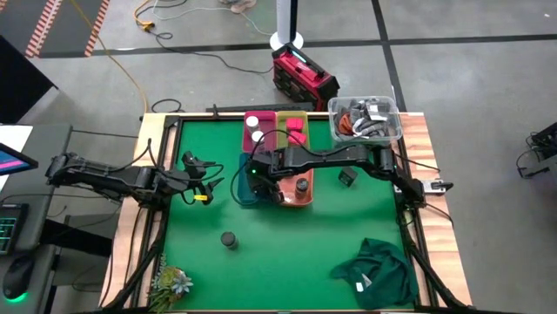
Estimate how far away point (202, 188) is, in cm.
87.9
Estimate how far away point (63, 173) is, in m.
0.750
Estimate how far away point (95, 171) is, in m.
0.759
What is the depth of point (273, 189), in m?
0.899
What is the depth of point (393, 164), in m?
0.726
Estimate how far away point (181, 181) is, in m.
0.760
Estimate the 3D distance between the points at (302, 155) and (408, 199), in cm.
41.9
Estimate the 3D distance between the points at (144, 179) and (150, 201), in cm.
14.8
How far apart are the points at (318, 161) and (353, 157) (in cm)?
9.2
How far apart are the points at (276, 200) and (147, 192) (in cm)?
37.7
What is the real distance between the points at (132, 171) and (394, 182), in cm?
75.8
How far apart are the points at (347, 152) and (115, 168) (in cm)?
64.0
